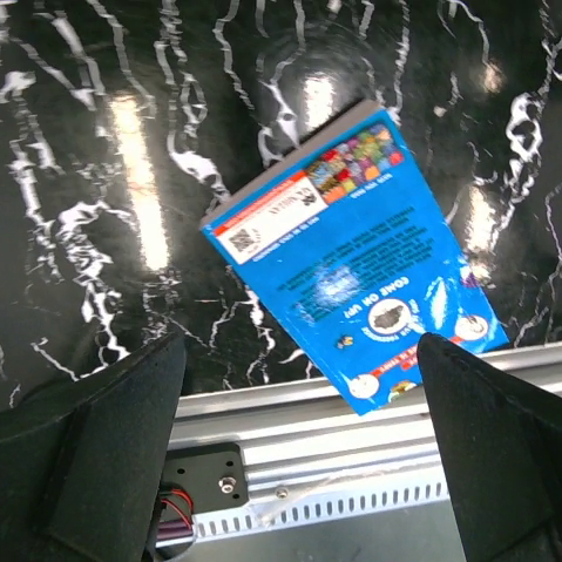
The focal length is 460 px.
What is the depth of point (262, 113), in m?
0.28
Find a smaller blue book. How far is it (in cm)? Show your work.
Pixel: (339, 238)
Opposite edges: (286, 329), (441, 216)
Size in pixels = sqrt((441 - 286)^2 + (329 - 216)^2) = 192 px
Physical size ≈ 12.8 cm
Distance from the camera = focal length * physical size / size in pixels = 460 * 12.8 / 192 = 30.7 cm
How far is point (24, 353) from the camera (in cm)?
32.0
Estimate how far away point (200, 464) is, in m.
0.38
